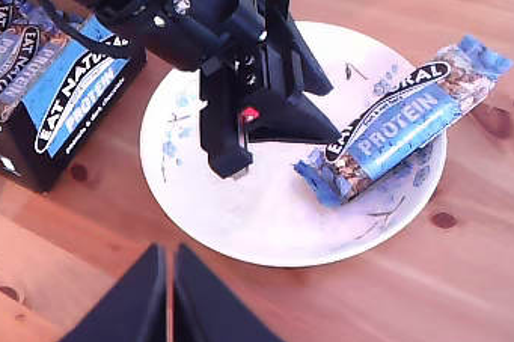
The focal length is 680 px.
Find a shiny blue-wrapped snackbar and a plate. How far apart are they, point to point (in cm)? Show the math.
Shiny blue-wrapped snackbar: at (440, 92), depth ~ 41.2 cm
Plate: at (260, 217), depth ~ 44.0 cm
Gap in the image plane ~ 13.1 cm
Depth gap = 44.0 - 41.2 = 2.8 cm
Straight-line distance = sqrt(gap in the image plane**2 + depth gap**2) = sqrt(13.1**2 + 2.8**2) = 13.4 cm
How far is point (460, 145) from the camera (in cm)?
45.6
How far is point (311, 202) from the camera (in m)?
0.440
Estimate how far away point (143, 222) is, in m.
0.461
